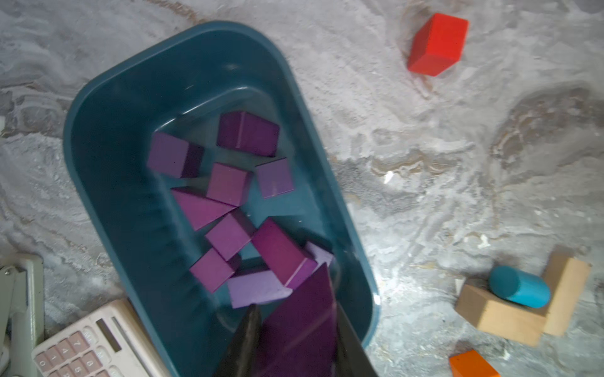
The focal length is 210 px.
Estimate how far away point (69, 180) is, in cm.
20.7
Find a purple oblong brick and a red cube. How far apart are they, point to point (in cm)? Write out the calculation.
Purple oblong brick: pixel (290, 262), depth ≈ 17.6 cm
Red cube: pixel (439, 41), depth ≈ 16.7 cm
Offset across the image ≈ 20.4 cm
Depth offset = 17.6 - 16.7 = 0.9 cm
Total distance = √(offset across the image² + depth offset²) = √(20.4² + 0.9²) = 20.4 cm
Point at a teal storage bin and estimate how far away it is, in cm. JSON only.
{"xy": [217, 69], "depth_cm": 17.3}
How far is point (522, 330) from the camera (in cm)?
19.2
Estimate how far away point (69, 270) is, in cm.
21.4
